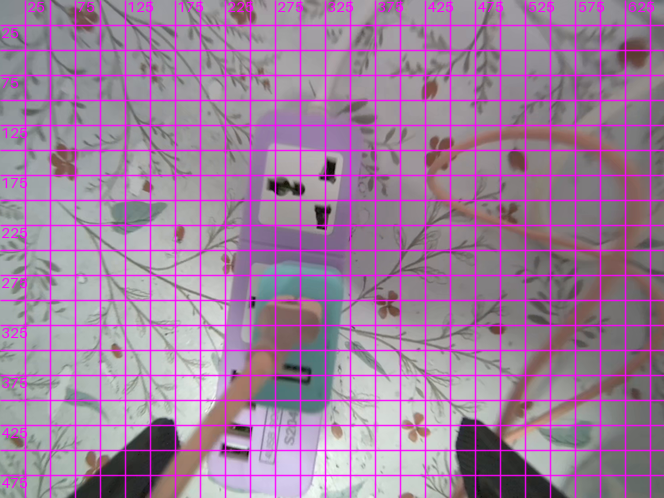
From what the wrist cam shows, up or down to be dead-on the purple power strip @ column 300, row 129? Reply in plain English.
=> From the wrist cam's viewpoint, getting the tool on the purple power strip @ column 300, row 129 means going up.
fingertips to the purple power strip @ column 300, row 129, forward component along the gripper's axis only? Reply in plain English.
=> Only counting the approach direction, the purple power strip @ column 300, row 129 is forward of the fingertip plane by 7.5cm.
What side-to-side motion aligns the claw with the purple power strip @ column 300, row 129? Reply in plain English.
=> The left/right displacement of the purple power strip @ column 300, row 129 relative to the tool tip is 0.9cm left.
